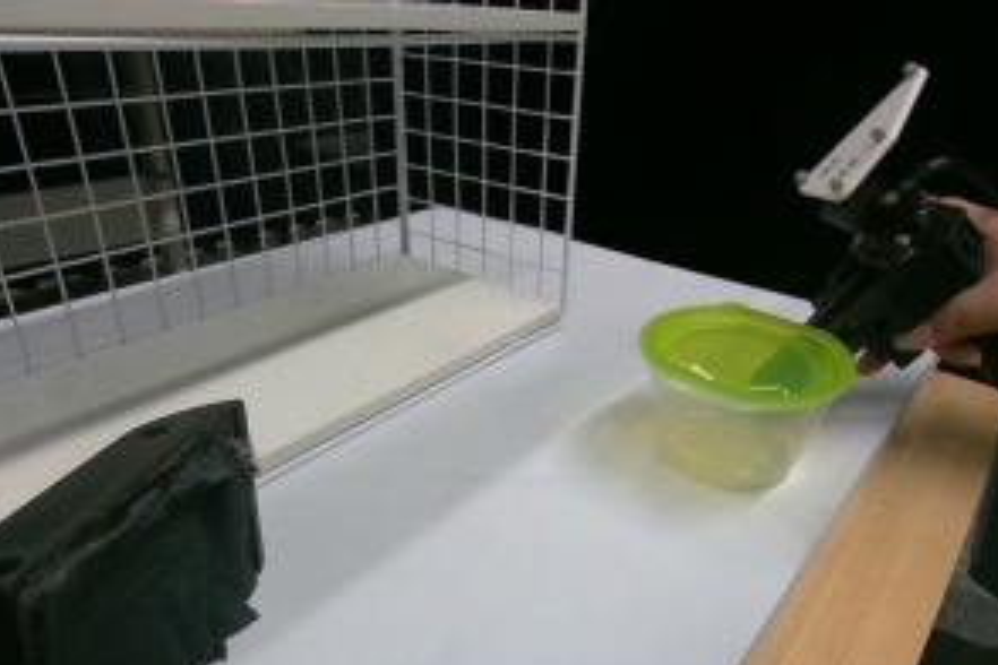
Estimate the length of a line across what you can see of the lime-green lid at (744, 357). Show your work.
Real size: about 10.2 cm
Edge pixels: (643, 326), (844, 389)
Size in pixels = sqrt((844 - 643)^2 + (389 - 326)^2) = 211 px
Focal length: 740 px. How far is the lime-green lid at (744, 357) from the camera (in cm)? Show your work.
Depth = focal length * real size / size in pixels = 740 * 10.2 / 211 = 35.8 cm
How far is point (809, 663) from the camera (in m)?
0.30
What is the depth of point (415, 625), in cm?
27.7
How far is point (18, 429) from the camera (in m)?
0.35
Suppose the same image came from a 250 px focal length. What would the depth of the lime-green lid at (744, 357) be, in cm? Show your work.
Depth = focal length * real size / size in pixels = 250 * 10.2 / 211 = 12.1 cm
